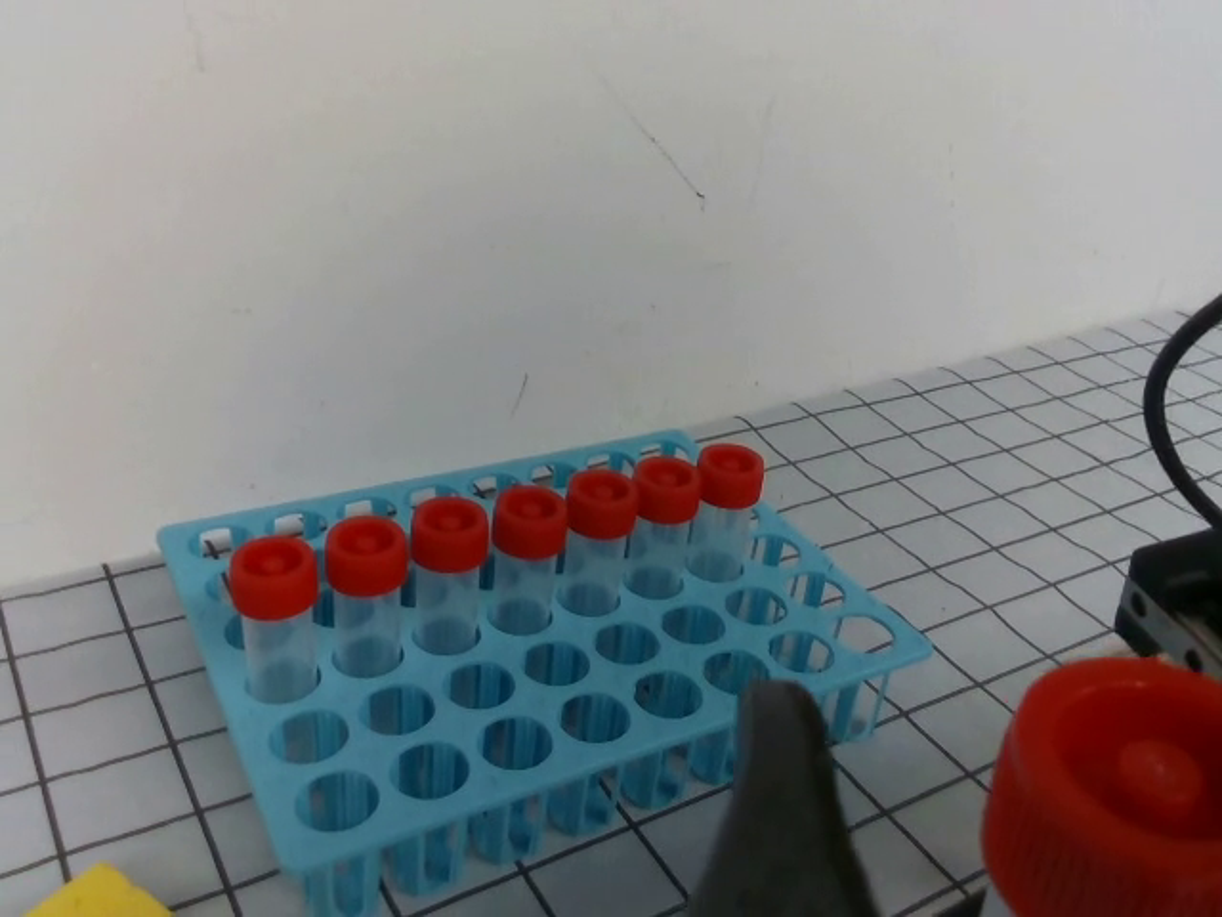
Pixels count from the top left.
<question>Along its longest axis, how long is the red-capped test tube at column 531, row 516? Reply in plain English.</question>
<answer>Along its longest axis, the red-capped test tube at column 531, row 516 measures 60 mm.</answer>
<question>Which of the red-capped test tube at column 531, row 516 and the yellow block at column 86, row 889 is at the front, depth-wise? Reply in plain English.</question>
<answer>Between the red-capped test tube at column 531, row 516 and the yellow block at column 86, row 889, the lens is nearest to the yellow block.</answer>
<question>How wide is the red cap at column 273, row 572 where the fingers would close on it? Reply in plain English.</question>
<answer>A grasp on the red cap at column 273, row 572 requires a jaw opening of about 29 mm.</answer>
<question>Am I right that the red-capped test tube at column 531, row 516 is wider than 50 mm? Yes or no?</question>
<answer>No.</answer>
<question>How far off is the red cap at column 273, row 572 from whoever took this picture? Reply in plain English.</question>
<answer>The camera sees the red cap at column 273, row 572 at a depth of 410 mm.</answer>
